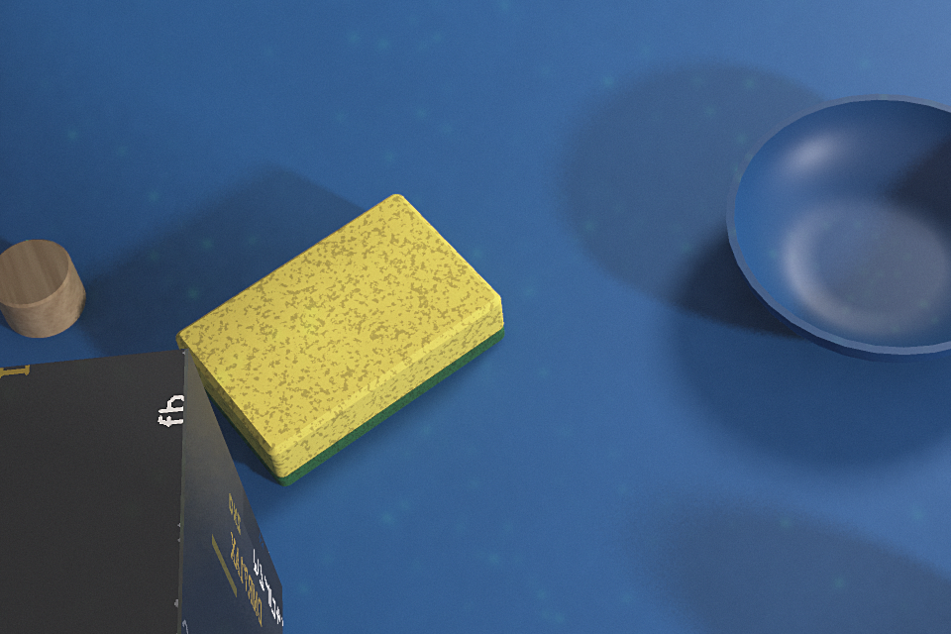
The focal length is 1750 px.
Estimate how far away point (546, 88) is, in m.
0.72
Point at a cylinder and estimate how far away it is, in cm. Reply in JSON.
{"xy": [40, 288], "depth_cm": 65.9}
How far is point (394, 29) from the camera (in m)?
0.75
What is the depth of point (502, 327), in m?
0.65
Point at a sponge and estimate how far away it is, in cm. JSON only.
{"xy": [342, 337], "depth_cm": 63.2}
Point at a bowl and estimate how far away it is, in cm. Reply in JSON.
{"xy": [852, 226], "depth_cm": 66.9}
